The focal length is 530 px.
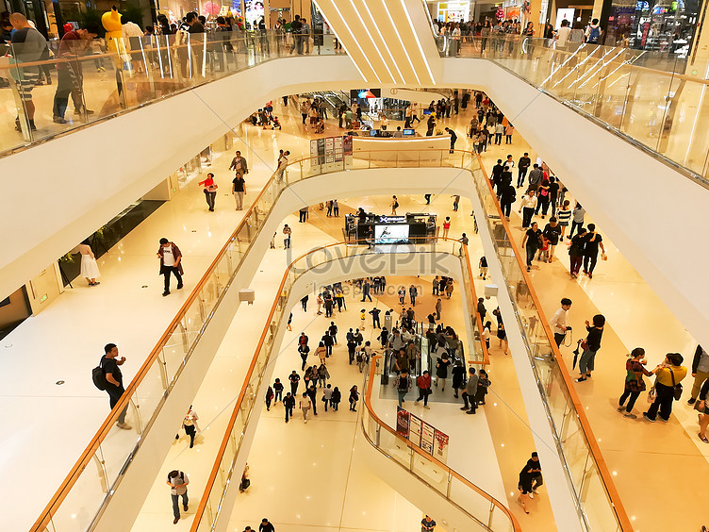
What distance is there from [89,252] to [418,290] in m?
11.6

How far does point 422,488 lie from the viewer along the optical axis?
955 centimetres

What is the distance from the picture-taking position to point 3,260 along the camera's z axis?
151 inches

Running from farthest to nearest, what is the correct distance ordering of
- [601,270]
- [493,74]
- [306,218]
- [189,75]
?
[306,218]
[493,74]
[601,270]
[189,75]

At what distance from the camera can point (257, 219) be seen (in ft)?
35.7

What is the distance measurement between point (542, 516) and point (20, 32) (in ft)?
31.7

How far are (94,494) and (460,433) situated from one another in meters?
8.09

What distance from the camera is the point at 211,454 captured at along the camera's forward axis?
32.4 ft

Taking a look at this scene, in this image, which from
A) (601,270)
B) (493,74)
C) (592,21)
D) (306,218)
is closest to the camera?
(601,270)

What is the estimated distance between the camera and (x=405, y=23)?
25.5 feet

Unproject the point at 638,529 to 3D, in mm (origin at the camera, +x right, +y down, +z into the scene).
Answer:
(2348, 2177, 4321)

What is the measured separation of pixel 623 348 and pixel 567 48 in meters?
4.23

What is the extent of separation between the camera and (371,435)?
413 inches

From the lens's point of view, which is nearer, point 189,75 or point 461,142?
point 189,75

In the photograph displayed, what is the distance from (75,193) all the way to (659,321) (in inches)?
306

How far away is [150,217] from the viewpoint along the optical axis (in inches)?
517

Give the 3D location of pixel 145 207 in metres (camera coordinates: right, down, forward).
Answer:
(-5.34, -1.48, 13.72)

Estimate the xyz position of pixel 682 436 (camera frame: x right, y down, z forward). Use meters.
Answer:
(3.40, 1.77, 5.42)

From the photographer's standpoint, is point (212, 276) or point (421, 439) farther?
point (421, 439)

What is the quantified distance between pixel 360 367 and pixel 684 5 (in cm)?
1195

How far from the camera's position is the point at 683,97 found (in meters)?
3.94

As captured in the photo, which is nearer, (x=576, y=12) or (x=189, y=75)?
(x=189, y=75)

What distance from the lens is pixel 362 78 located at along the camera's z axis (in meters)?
15.1
